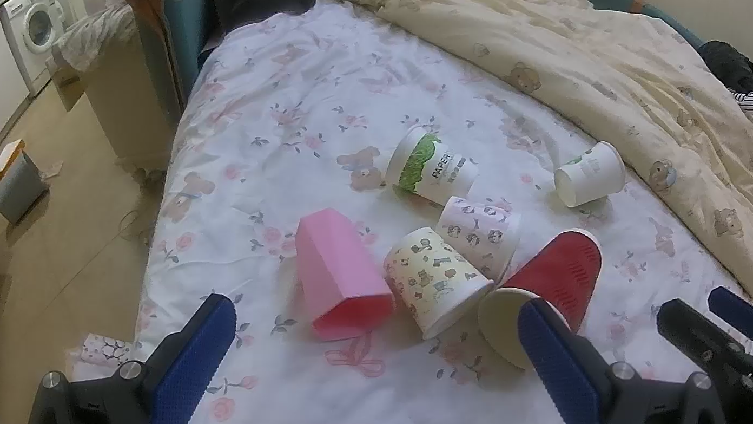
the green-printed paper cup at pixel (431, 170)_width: 3.3 in
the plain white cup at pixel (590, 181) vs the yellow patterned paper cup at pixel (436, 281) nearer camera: The yellow patterned paper cup
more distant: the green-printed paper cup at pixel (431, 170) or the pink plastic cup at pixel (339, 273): The green-printed paper cup
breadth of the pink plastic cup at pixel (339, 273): 2.4 in
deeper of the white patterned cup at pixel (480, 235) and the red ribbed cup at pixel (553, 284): The white patterned cup
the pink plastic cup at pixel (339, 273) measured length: 4.2 in
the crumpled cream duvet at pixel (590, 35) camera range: 26.4 in
